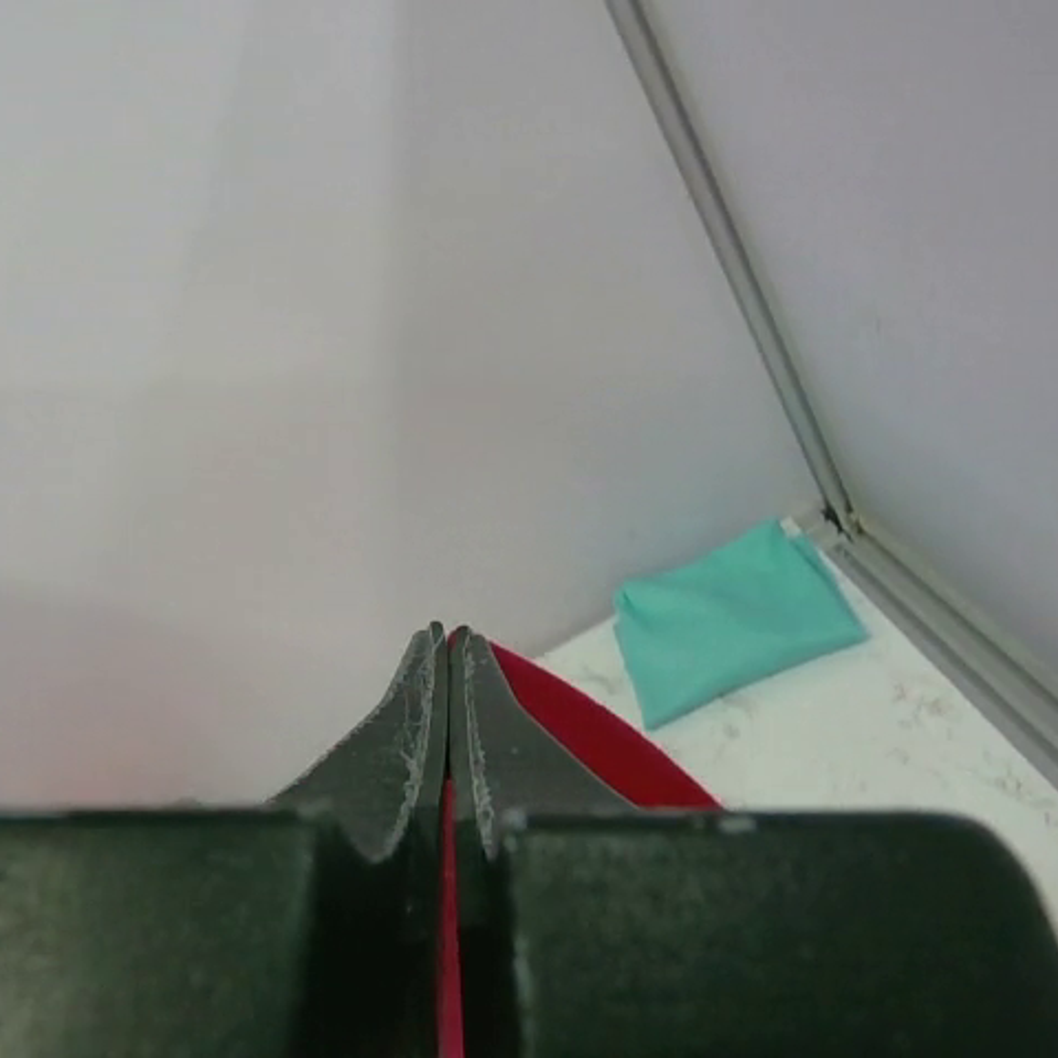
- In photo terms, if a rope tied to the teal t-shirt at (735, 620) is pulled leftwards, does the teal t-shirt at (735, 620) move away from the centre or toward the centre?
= toward the centre
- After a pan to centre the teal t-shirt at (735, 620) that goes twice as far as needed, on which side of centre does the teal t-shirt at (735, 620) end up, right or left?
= left
